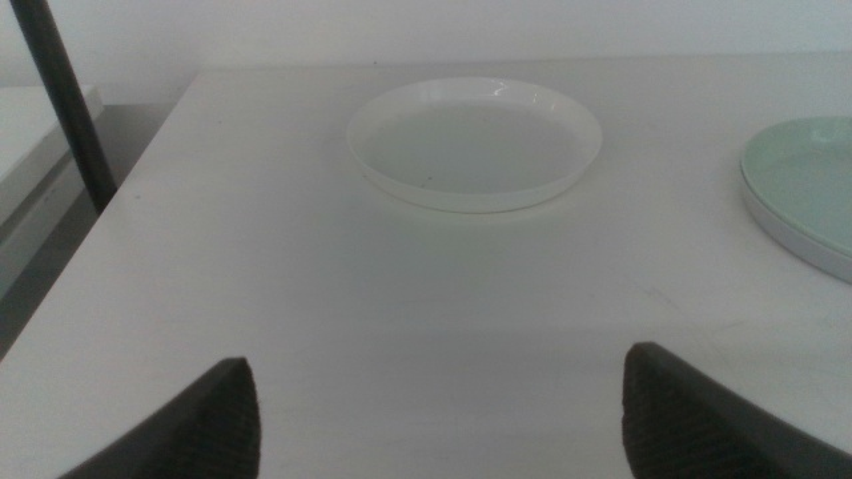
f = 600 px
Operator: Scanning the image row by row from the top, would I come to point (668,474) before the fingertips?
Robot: No.
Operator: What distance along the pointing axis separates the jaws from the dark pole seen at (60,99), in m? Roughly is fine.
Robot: 0.28 m ahead.
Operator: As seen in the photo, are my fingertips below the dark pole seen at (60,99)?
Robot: Yes.
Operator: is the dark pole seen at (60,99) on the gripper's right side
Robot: no
